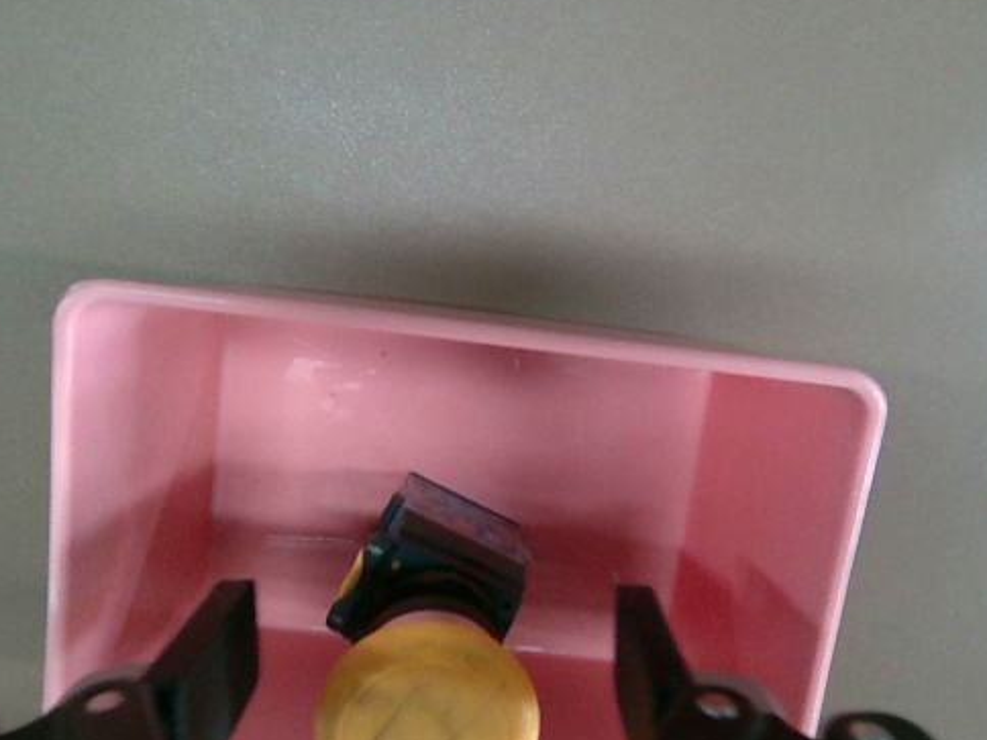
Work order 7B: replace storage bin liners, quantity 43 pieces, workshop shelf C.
Q1. tool tip to the round orange-yellow cap at (431, 722), in tool frame
[meters] Use a full sentence.
A1. For the tool tip to get to the round orange-yellow cap at (431, 722), move it 0.000 m left, 0.003 m down and 0.031 m back.

Q2. need to line the fingers up with the pink plastic bin at (145, 453), which way, left or right? Use a full sentence.
A2. Relative to my fingers, the pink plastic bin at (145, 453) is on my left.

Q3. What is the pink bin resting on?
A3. The pink bin is resting on a plain grey surface.

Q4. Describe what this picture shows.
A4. A close view from above shows a pink rectangular plastic bin on a grey surface, with a dark boxy object and a round yellow-topped item at or over it and black gripper fingers at the bottom edge.

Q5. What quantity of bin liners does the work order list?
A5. The work order lists 43 pieces.

Q6. What distance separates the pink plastic bin at (145, 453) from the camera? [meters] Use a full sentence.
A6. The camera is separated from the pink plastic bin at (145, 453) by 0.165 m.

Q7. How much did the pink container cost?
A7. Can't tell from the photo.

